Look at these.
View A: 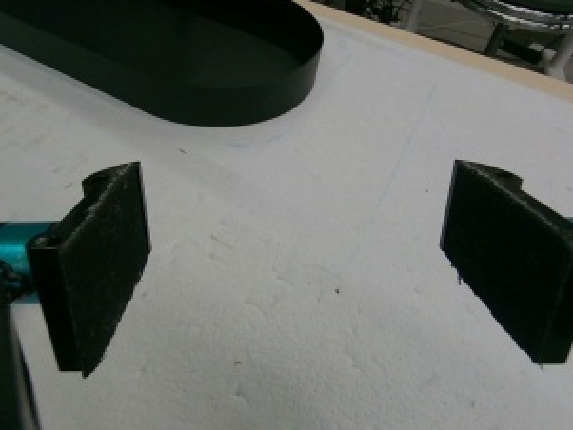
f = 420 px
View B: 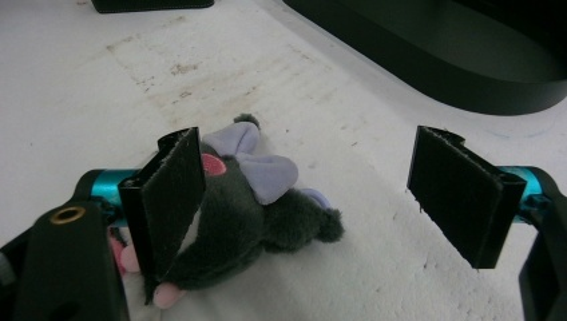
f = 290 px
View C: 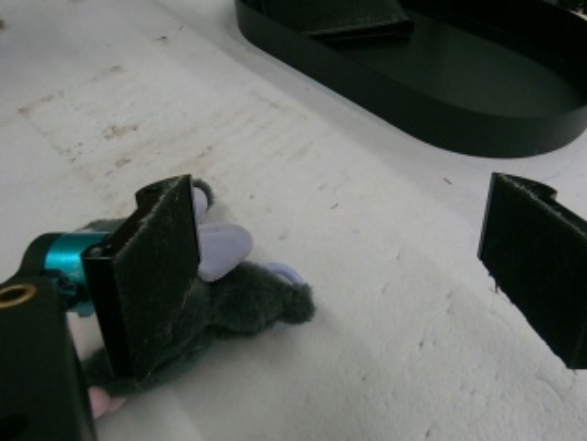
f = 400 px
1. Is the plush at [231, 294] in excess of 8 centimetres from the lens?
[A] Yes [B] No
A
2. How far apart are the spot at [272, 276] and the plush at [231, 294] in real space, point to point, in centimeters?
1.9 centimetres
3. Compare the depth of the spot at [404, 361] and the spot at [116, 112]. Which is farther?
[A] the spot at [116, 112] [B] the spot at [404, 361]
A
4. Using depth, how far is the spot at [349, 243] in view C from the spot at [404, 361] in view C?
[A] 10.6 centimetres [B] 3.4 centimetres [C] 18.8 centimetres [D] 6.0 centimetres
D
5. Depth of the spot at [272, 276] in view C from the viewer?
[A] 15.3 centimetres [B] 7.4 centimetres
A
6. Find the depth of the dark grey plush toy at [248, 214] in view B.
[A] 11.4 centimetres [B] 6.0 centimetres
A
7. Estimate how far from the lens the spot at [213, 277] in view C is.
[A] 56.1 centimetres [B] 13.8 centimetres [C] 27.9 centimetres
B
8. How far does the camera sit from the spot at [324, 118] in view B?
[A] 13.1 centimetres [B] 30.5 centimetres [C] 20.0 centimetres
C
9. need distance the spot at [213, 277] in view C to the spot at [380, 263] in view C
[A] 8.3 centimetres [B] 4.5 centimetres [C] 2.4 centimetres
A
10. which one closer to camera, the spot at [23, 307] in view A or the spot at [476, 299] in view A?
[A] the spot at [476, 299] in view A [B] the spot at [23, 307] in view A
B
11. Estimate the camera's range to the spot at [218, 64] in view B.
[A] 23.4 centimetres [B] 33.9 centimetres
A
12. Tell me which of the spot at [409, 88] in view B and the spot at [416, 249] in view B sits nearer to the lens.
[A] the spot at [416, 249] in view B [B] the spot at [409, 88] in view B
A
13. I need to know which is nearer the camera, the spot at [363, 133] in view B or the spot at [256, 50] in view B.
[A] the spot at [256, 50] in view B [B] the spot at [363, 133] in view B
B
